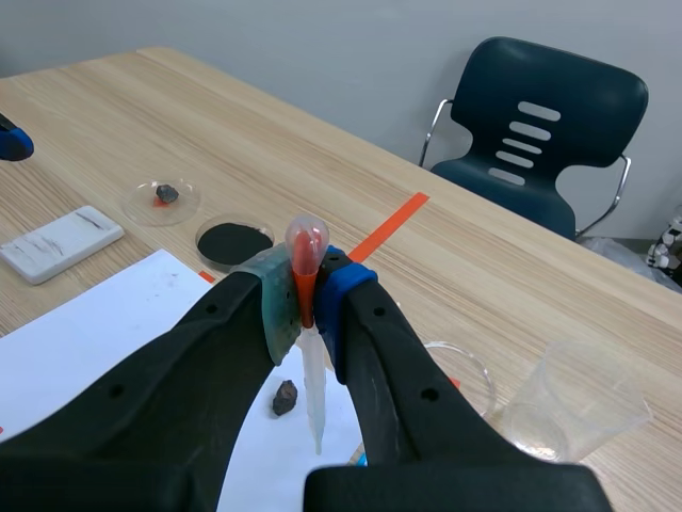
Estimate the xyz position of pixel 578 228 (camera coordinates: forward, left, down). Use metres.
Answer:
(1.450, -0.807, -0.088)

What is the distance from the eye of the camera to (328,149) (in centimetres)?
67.4

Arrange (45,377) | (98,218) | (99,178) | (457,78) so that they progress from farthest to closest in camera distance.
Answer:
1. (457,78)
2. (99,178)
3. (98,218)
4. (45,377)

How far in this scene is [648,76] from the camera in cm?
114.0

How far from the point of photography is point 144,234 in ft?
1.58

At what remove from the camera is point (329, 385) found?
38.4 cm

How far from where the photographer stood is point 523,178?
1236 mm

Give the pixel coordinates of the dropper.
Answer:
(310, 368)

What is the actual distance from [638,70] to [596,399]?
1.18m

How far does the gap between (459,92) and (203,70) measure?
66.5 cm

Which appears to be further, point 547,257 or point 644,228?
point 644,228

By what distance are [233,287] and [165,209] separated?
471 mm

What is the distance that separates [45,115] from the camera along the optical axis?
625mm

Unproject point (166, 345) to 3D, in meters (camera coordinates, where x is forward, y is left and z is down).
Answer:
(0.075, 0.033, 0.016)

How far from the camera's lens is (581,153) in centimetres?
110.1

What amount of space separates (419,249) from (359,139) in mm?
266

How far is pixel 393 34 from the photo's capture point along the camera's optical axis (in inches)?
44.13

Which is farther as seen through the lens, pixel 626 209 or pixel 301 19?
pixel 626 209
